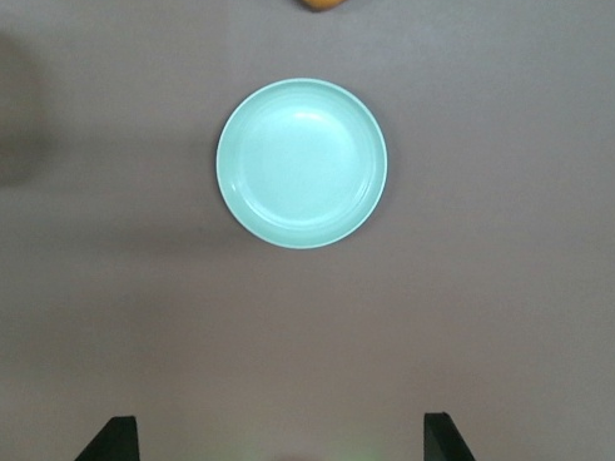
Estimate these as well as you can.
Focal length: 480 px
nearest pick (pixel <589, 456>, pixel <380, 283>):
Pixel <380, 283>.
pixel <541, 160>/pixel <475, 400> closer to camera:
Pixel <541, 160>.
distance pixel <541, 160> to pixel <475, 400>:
35.4 cm.
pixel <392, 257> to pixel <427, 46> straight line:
25.6 cm.
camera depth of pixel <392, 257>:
62.4 cm.
